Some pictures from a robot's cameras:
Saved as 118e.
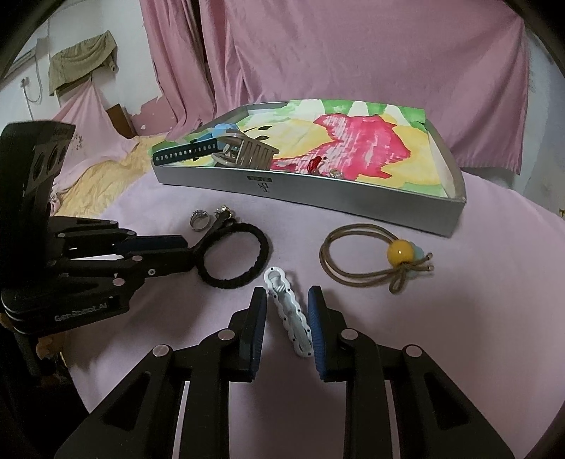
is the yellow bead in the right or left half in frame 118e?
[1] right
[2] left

1

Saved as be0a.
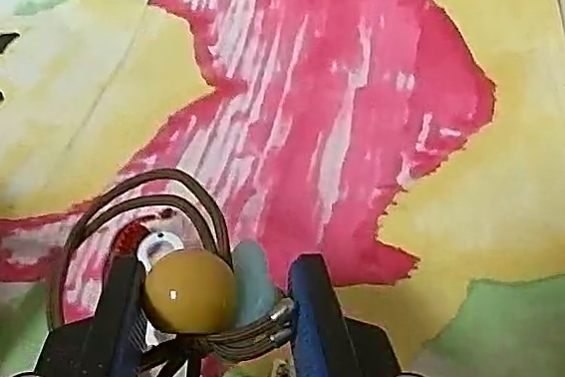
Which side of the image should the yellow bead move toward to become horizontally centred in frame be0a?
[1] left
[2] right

2

